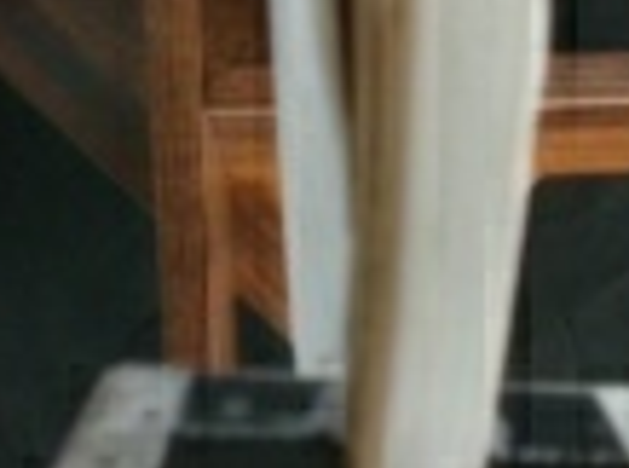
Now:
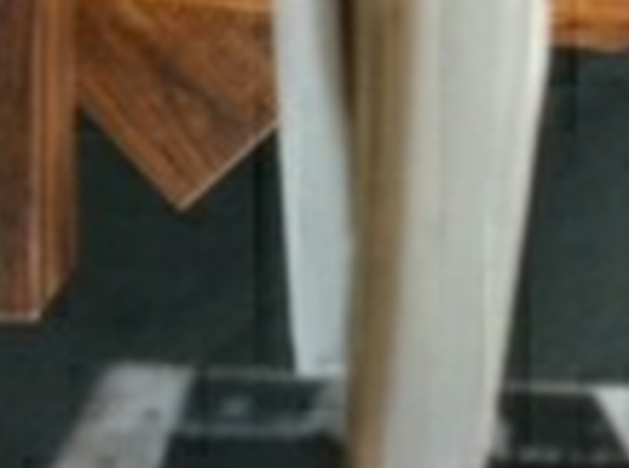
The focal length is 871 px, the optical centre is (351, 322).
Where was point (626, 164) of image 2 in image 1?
out of view
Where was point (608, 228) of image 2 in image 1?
out of view
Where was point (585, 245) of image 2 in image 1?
out of view
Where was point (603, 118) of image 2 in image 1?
out of view
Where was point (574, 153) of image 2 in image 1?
out of view
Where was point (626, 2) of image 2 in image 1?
out of view
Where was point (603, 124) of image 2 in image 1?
out of view
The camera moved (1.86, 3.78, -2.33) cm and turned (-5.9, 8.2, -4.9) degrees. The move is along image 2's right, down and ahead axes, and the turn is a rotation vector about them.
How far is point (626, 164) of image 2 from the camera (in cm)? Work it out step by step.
Same point in image 1: out of view, so can't triangulate
Depth by eye ~ 60.9 cm
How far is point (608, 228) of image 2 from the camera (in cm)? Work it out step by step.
Same point in image 1: out of view, so can't triangulate
Depth by eye ~ 62.6 cm
